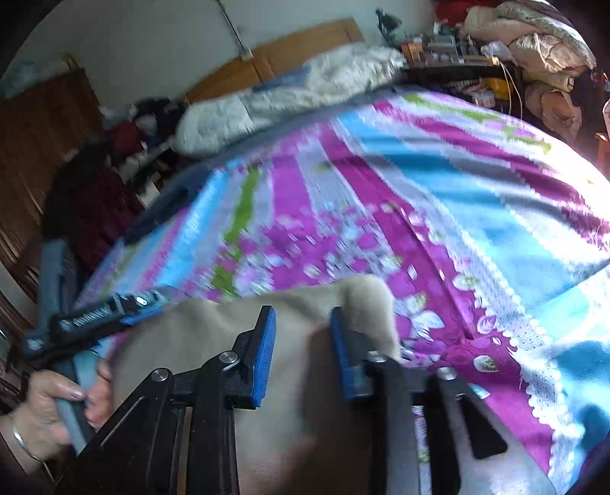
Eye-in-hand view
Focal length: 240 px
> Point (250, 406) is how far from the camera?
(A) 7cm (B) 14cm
(A)
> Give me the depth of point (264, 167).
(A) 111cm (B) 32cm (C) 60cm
(C)
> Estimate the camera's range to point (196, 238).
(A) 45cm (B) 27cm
(A)
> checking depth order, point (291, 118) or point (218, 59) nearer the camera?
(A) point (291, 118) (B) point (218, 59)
(A)
